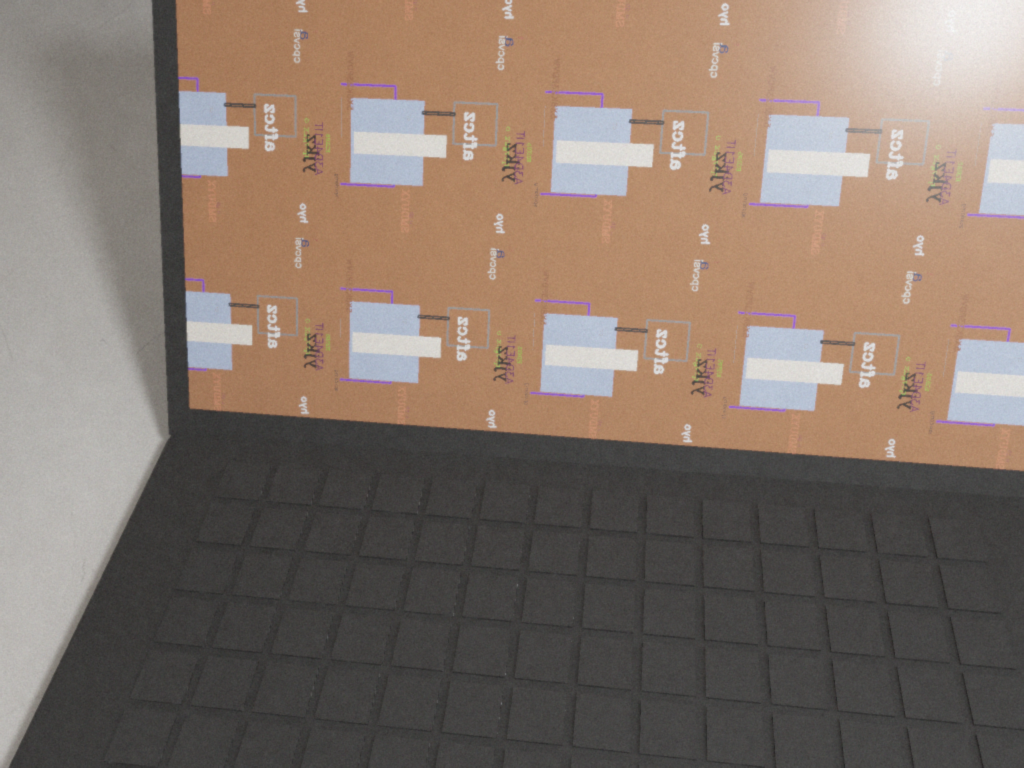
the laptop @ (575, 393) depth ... 34 centimetres.
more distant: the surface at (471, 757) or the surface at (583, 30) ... The surface at (583, 30).
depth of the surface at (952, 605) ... 30 centimetres.
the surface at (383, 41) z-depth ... 32 centimetres.
